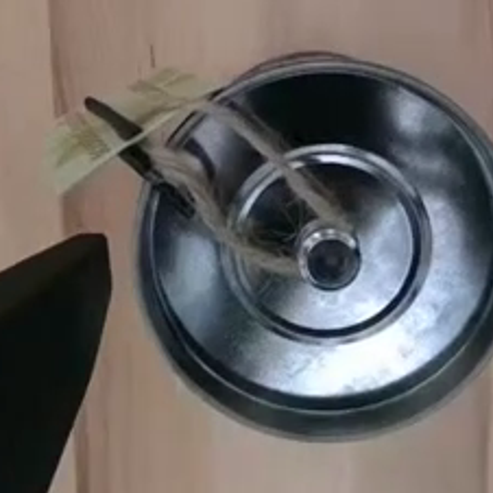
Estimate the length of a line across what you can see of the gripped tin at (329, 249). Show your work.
Actual size ≈ 7.4 cm
Edges: (241, 420), (417, 81)
Apparent size = sqrt((417 - 241)^2 + (420 - 81)^2) = 382 px
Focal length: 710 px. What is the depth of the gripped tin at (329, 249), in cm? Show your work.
Depth = focal length * actual size / apparent size = 710 * 7.4 / 382 = 13.8 cm
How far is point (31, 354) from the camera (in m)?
0.082
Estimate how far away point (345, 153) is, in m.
0.128
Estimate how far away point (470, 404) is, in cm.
23.5
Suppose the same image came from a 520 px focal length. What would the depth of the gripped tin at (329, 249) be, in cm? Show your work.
Depth = focal length * actual size / apparent size = 520 * 7.4 / 382 = 10.1 cm
